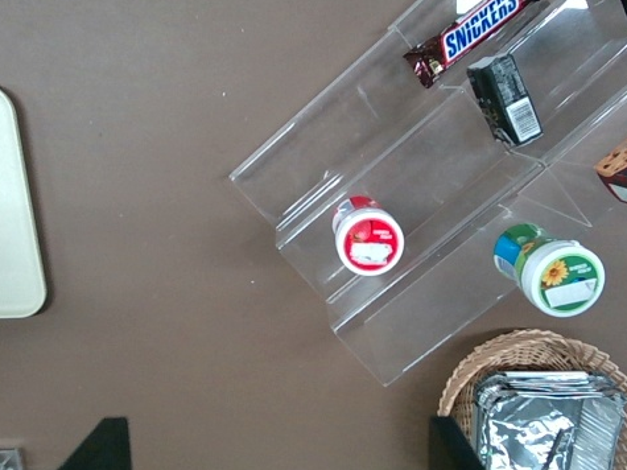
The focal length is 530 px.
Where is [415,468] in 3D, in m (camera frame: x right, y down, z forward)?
(0.130, 0.298, 0.667)

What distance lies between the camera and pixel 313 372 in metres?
0.62

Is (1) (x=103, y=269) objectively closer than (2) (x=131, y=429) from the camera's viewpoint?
Yes

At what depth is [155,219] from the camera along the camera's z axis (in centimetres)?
56.9

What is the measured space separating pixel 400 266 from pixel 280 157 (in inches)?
6.64

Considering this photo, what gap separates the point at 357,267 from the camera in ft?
1.28

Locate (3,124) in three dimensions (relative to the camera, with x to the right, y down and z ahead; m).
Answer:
(-0.311, -0.111, 0.532)

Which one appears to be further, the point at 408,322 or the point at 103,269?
the point at 103,269

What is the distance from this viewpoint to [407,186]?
57.1 centimetres

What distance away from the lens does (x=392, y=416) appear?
25.22 inches

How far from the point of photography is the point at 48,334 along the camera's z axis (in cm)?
60.1

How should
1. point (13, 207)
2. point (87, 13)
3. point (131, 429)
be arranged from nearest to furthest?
point (87, 13), point (13, 207), point (131, 429)

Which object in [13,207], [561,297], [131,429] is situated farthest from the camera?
[131,429]

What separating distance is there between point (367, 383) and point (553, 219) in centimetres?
28.1

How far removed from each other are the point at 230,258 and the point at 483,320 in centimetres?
30.4

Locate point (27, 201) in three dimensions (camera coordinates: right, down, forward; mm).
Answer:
(-302, -36, 558)

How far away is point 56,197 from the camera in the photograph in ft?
1.84

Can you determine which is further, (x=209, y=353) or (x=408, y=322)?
(x=209, y=353)

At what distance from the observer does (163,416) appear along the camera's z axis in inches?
24.78

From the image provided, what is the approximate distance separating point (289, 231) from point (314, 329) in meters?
0.13

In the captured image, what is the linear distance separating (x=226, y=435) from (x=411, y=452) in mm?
232

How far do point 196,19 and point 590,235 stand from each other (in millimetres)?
478

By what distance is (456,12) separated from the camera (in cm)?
51.8
